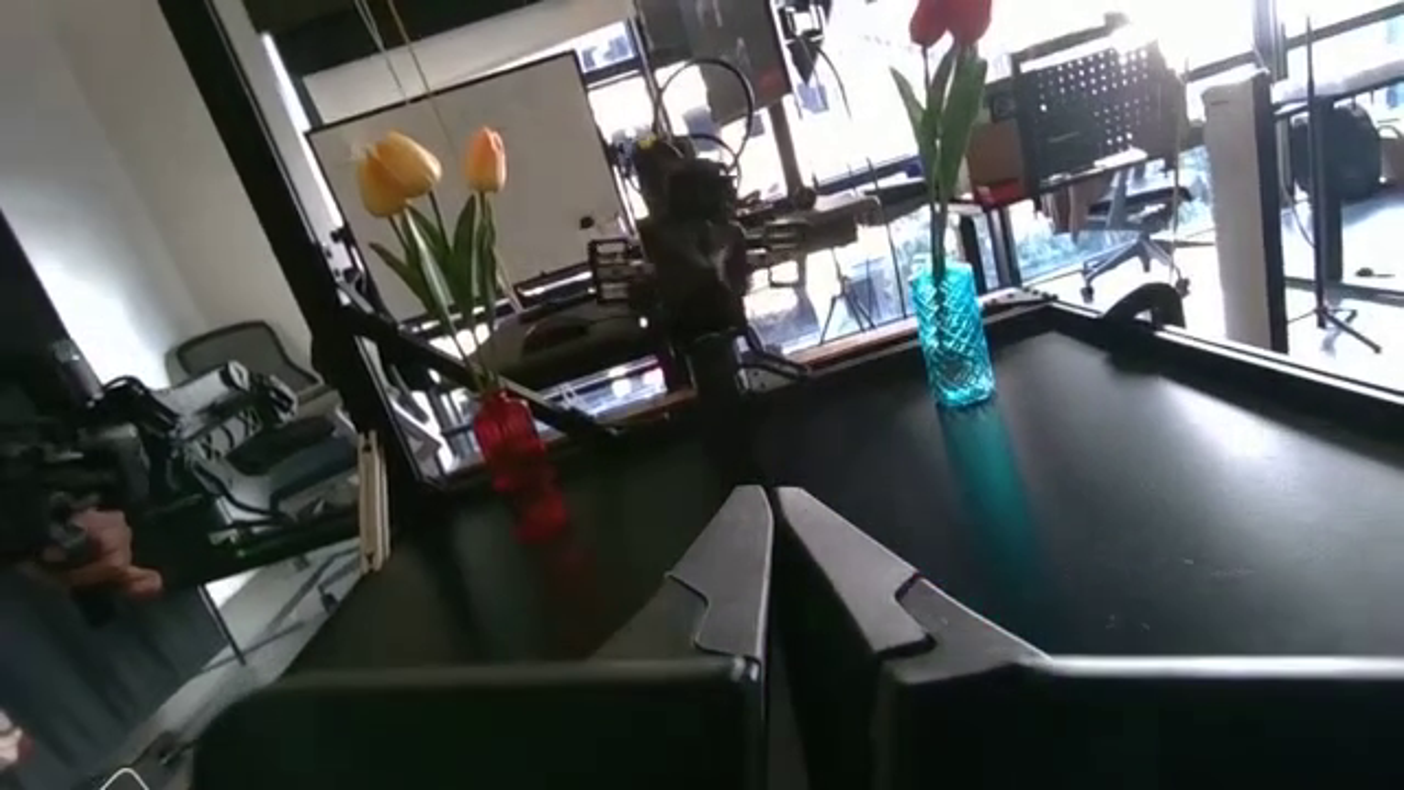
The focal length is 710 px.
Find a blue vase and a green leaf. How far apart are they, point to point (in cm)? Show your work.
Blue vase: pixel (944, 299), depth ~ 60.1 cm
Green leaf: pixel (968, 84), depth ~ 54.2 cm
Difference across the image ~ 15.7 cm
Depth difference = 60.1 - 54.2 = 5.9 cm
Total distance = sqrt(difference across the image**2 + depth difference**2) = sqrt(15.7**2 + 5.9**2) = 16.8 cm
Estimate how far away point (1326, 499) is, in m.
0.369
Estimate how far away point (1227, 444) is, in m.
0.445
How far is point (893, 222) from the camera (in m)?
2.643
